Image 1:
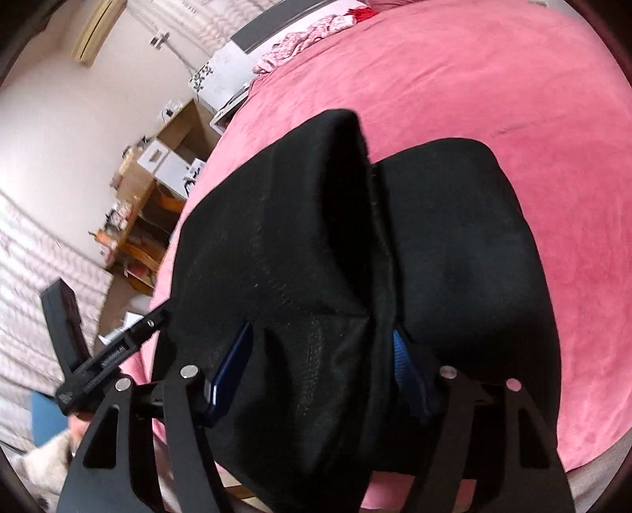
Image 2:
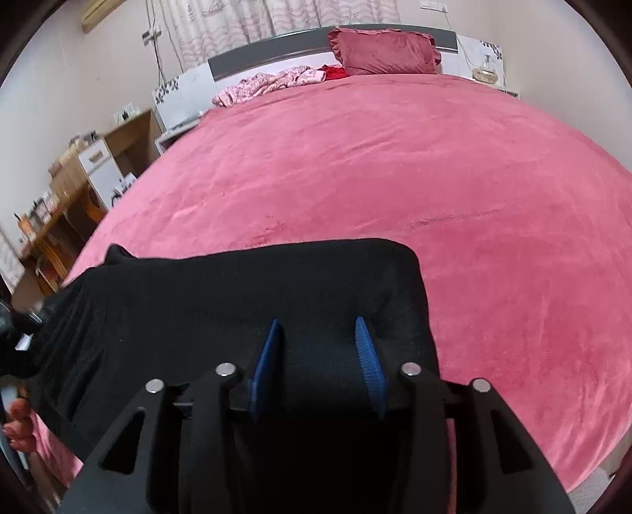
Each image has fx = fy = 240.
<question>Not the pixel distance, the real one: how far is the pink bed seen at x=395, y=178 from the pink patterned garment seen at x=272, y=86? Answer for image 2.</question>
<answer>53.7 inches.</answer>
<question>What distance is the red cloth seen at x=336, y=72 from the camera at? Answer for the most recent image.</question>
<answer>44.2 inches.</answer>
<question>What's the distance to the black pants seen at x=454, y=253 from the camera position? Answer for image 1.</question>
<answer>4.2 inches.</answer>
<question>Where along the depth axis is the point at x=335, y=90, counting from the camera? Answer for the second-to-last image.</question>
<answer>13.8 inches.</answer>
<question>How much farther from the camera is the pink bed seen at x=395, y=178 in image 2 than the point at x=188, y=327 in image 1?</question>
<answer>2.5 inches.</answer>
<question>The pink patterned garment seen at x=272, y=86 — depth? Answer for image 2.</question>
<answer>44.7 inches.</answer>
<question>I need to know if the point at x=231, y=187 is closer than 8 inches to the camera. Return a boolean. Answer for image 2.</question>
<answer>False</answer>
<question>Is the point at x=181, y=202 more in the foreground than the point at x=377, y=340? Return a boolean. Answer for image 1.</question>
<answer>False</answer>
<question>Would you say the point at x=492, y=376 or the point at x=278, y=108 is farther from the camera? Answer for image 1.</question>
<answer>The point at x=278, y=108.</answer>
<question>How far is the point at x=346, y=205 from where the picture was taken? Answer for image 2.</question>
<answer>8.6 inches.</answer>
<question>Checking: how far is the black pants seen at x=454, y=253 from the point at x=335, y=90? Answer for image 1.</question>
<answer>15.4 inches.</answer>
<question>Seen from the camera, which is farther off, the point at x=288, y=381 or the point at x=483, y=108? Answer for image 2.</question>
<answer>The point at x=483, y=108.</answer>
